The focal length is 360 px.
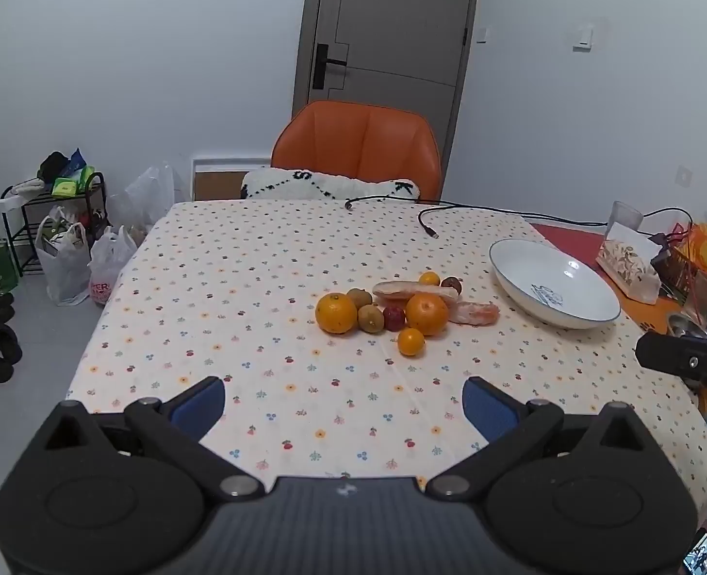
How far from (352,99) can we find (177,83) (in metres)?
0.88

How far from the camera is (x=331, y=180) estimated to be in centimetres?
95.0

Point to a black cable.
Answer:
(471, 207)

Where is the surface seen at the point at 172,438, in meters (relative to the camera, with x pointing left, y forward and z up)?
(0.042, 0.071, -0.035)

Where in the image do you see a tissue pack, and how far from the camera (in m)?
[628, 261], 0.523 m

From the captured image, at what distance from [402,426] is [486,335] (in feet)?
0.54

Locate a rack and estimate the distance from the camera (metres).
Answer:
[60,197], 1.286 metres

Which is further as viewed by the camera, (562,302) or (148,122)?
(148,122)

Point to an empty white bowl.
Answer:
(592,309)

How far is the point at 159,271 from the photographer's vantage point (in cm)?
39.2

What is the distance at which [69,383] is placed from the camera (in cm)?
104.6

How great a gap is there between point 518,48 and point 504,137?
447 mm

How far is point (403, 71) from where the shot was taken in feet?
5.31

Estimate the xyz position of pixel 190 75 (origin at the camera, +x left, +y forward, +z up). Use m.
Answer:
(0.778, 1.393, 1.027)

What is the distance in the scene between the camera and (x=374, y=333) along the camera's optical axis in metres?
0.35

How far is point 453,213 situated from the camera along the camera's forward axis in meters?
0.70

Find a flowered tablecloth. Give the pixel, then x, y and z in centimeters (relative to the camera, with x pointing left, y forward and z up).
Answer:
[252, 280], at (11.6, 40.4, 0.8)

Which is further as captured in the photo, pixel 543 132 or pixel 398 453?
pixel 543 132

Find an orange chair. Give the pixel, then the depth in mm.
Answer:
(357, 148), 1021 mm

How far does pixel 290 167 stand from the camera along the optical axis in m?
0.97

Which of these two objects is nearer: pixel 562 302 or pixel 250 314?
pixel 250 314

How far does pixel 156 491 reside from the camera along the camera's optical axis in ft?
0.16

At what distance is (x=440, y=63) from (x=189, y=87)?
129.1 centimetres
